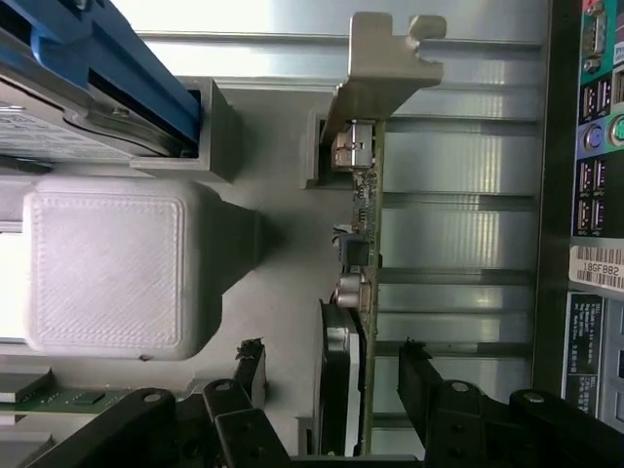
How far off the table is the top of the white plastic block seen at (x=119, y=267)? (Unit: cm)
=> about 14.2cm
